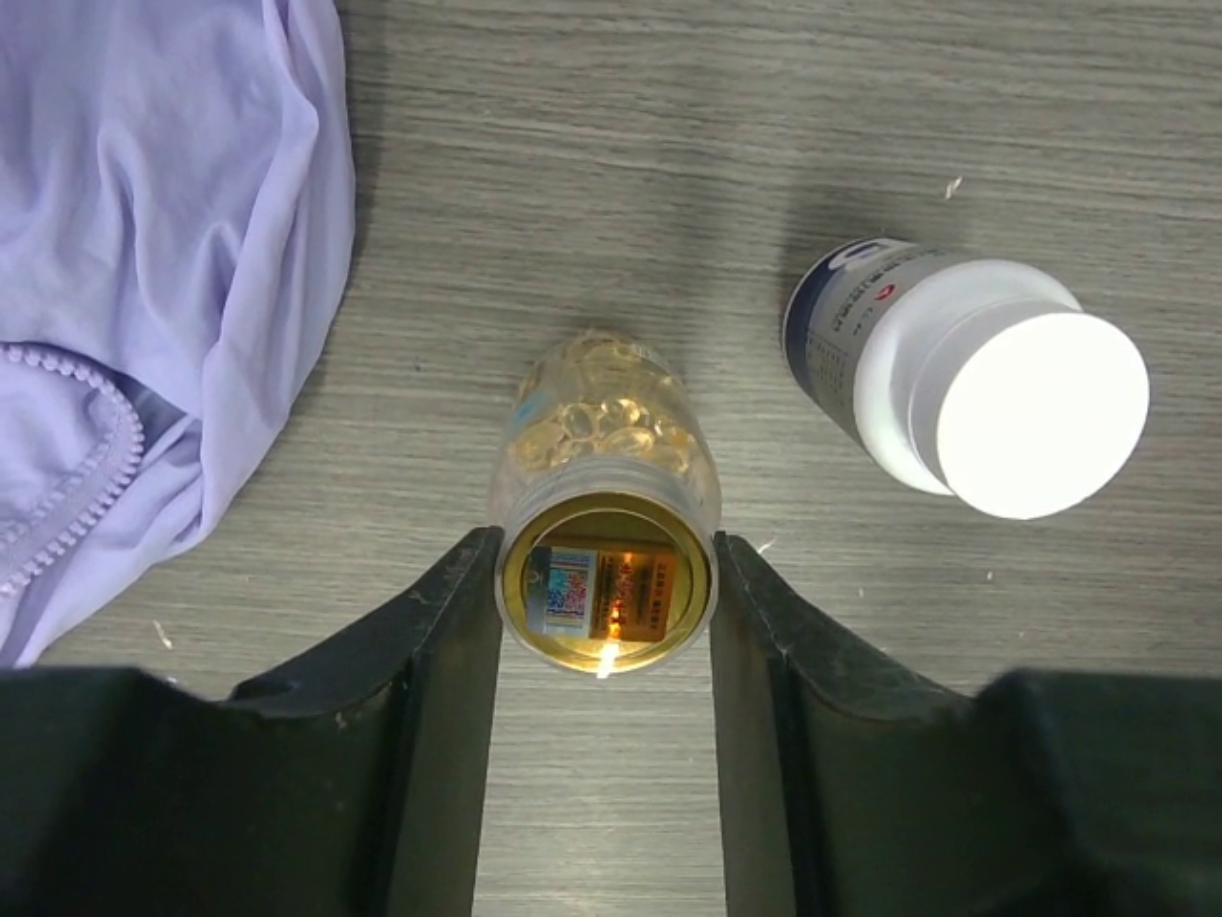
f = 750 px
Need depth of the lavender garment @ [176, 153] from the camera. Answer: ~16.3 centimeters
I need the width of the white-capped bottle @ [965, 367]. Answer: ~4.7 centimeters
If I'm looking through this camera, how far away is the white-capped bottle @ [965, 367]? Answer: ~12.5 centimeters
